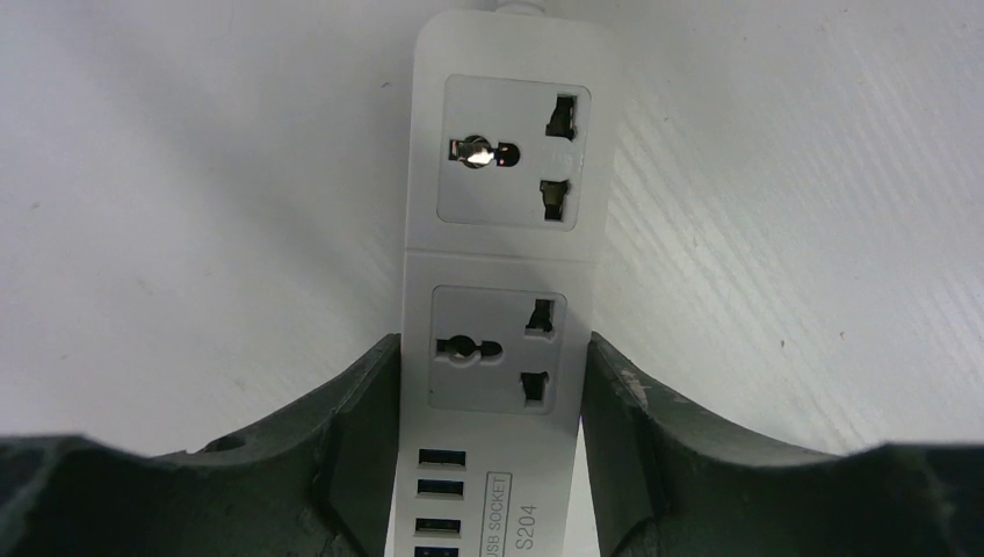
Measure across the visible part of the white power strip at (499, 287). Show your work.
Physical size ≈ 4.8 cm
Edge pixels: (406, 282), (592, 292)
Size in pixels = √((592 − 406)² + (292 − 282)²) = 186 px
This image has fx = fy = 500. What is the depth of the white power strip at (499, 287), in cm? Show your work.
Depth = focal length × physical size ÷ size in pixels = 500 × 4.8 ÷ 186 = 12.9 cm
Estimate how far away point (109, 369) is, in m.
0.166
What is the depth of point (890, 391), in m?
0.173
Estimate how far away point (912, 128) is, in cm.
15.4
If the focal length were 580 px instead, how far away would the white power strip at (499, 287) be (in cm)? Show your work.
Depth = focal length × physical size ÷ size in pixels = 580 × 4.8 ÷ 186 = 15.0 cm
